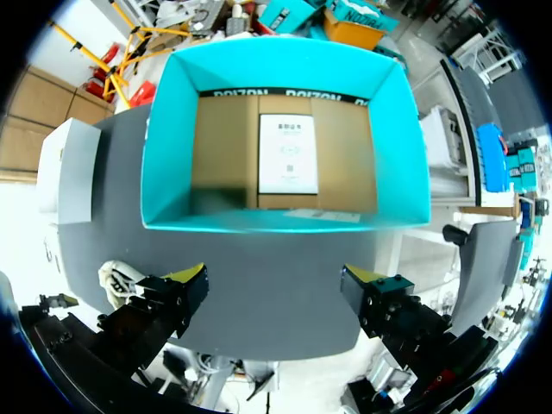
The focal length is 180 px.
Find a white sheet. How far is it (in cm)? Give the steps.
Pixel: (287, 153)
Opposite edges: (258, 153), (315, 154)
Span in the image = √((315 - 258)² + (154 - 153)²) = 57 px
True span ≈ 11.2 cm
Distance from the camera = focal length · true span / span in the image = 180 · 11.2 / 57 = 35.4 cm
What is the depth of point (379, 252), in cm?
35.1
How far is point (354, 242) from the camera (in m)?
0.350
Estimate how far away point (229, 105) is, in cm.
34.1
